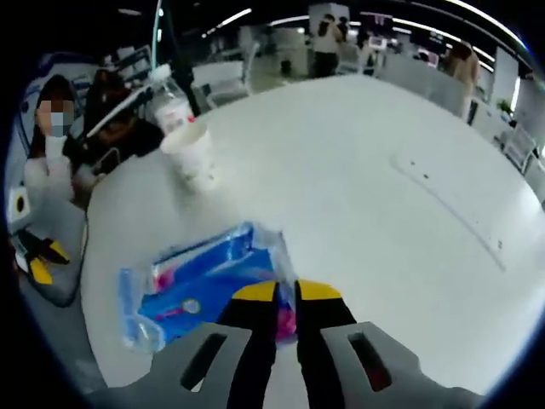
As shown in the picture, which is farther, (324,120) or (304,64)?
(304,64)

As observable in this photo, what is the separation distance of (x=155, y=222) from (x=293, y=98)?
17.12 inches

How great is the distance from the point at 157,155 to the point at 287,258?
1.198 feet

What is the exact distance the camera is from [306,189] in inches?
8.74

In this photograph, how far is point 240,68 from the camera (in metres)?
1.37

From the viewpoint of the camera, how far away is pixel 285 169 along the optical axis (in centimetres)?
24.9

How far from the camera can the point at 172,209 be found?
0.734ft

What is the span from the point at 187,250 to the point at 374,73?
3.08m

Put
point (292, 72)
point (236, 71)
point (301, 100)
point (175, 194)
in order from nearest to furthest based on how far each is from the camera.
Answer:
point (175, 194), point (301, 100), point (236, 71), point (292, 72)

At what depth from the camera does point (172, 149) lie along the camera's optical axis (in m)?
0.19

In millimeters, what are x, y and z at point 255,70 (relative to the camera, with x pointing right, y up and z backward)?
(-606, 3067, -3451)

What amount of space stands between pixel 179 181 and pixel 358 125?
348mm

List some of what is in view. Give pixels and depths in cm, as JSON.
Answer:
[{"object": "paper cup", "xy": [192, 153], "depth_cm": 18.1}, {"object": "bench", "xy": [383, 196], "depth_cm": 20.3}, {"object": "blue plastic packet", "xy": [204, 285], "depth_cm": 12.0}, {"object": "bottle", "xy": [170, 104], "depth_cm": 18.5}]

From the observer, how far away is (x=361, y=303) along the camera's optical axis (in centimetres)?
13.1

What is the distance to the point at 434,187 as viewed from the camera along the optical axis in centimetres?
20.1

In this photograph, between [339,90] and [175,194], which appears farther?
[339,90]

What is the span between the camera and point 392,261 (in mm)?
151

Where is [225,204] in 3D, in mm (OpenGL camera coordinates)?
(-70, -5, -220)
